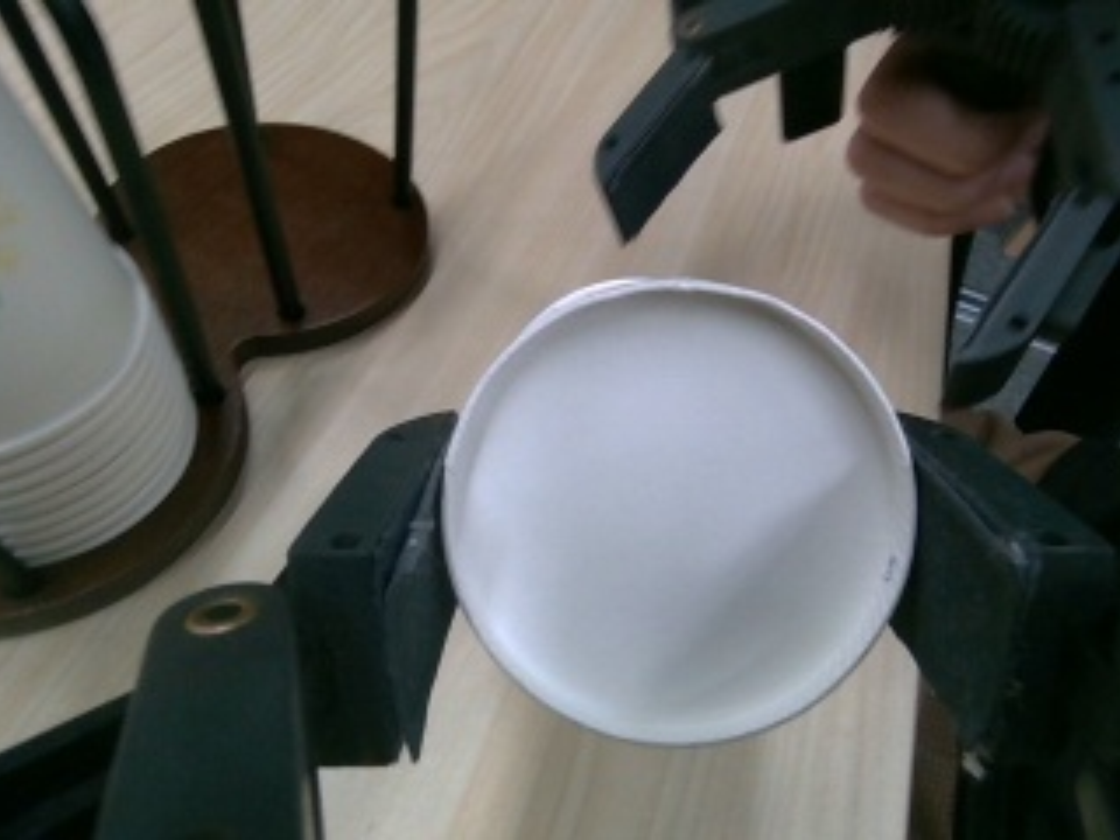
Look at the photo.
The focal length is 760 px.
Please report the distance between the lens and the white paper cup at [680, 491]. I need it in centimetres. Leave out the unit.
8.6
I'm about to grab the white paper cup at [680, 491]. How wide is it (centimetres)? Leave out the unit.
5.1
